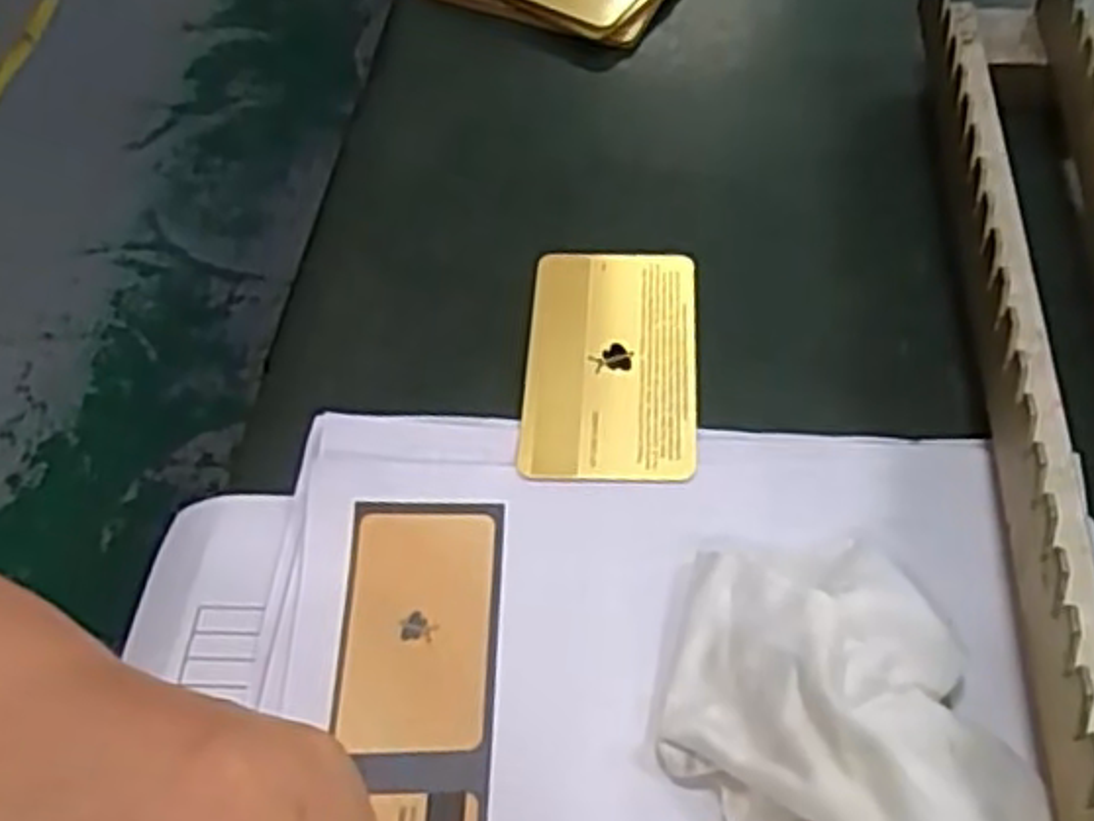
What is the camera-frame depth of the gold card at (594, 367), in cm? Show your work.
Opposite edges: (606, 253), (606, 482)
True size across the view ≈ 6.8 cm
Size in pixels = 482 - 253 = 229 px
Focal length ≈ 1110 px
Distance = focal length * true size / size in pixels = 1110 * 6.8 / 229 = 33.0 cm
